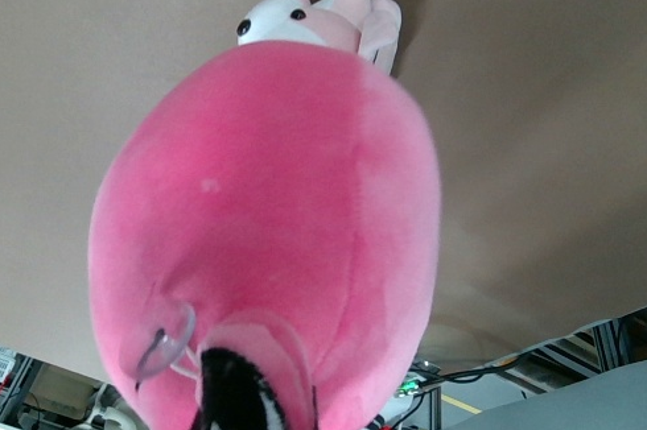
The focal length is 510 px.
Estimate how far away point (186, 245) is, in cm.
15.2
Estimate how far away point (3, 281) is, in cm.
107.7
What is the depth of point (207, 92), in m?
0.17
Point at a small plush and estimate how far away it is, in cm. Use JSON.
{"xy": [266, 223], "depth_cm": 14.9}
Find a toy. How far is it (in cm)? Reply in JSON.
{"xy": [353, 23], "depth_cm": 42.3}
